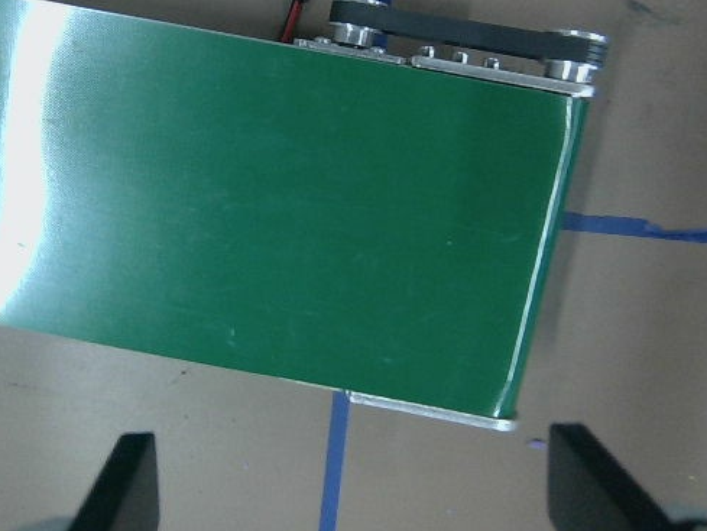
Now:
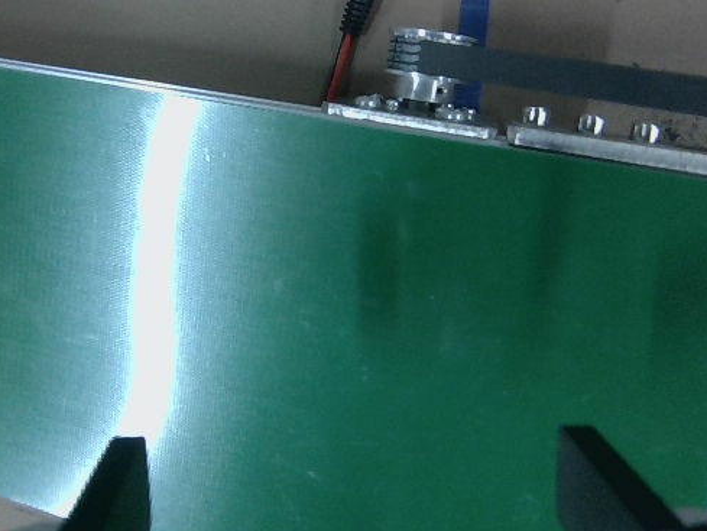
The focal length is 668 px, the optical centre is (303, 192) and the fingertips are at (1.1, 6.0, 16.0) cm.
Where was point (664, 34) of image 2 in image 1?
[502, 9]
